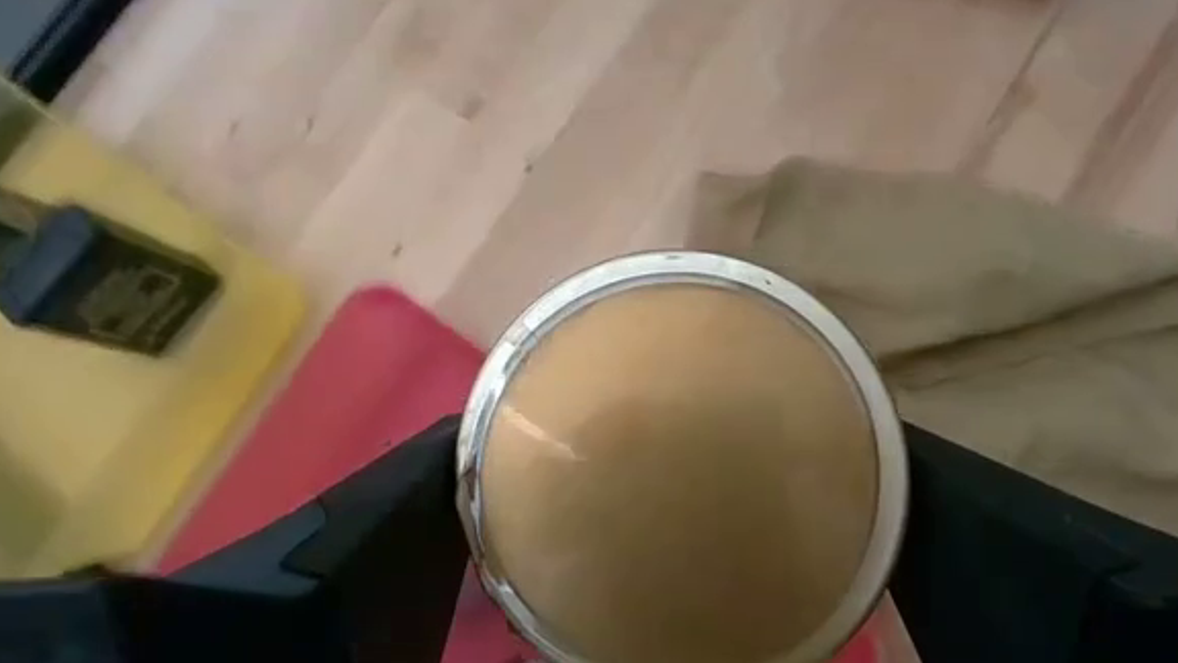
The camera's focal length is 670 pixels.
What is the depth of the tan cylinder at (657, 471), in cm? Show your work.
Real span: about 5.7 cm
Edge pixels: (457, 471), (907, 471)
Apparent span = 907 - 457 = 450 px
Depth = focal length * real span / apparent span = 670 * 5.7 / 450 = 8.5 cm
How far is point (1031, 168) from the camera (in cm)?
32.7
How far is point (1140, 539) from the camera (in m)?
0.064
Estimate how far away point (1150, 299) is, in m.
0.296
